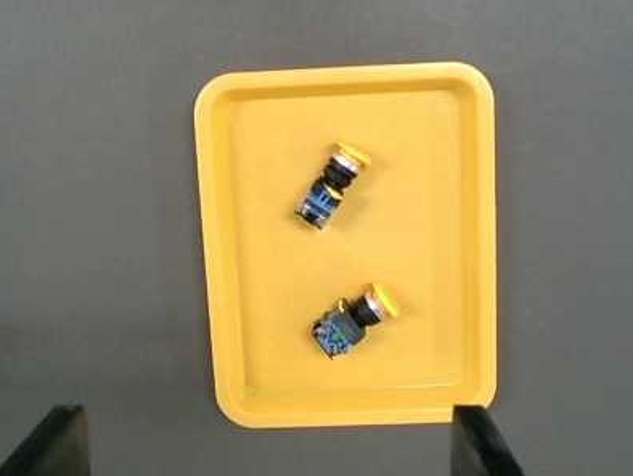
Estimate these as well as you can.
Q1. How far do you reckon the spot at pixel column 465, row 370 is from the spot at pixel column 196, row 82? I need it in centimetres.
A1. 37.8 centimetres

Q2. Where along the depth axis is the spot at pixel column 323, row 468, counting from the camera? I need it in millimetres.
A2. 645 millimetres

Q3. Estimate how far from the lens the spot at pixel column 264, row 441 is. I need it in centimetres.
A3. 64.1 centimetres

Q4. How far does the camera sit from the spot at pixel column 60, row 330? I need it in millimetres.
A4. 621 millimetres

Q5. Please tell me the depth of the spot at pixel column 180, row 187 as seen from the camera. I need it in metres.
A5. 0.591 metres

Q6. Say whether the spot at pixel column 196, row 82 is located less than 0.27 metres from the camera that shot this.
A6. No

